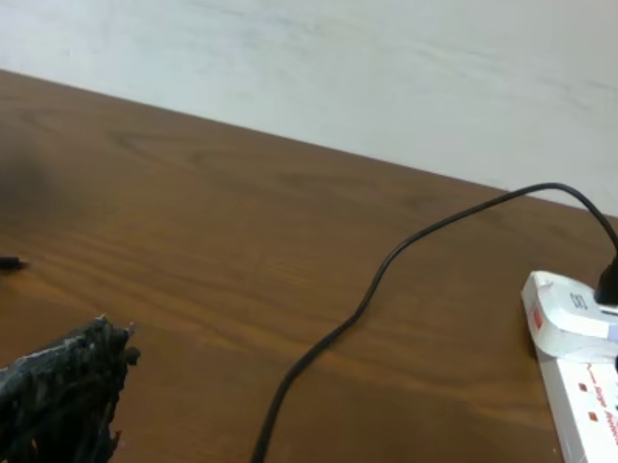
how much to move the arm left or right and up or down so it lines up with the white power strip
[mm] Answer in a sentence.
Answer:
Aligning the claw with the white power strip in the gripper's own frame takes 138 mm right and 177 mm down.
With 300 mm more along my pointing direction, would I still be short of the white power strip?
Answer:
No
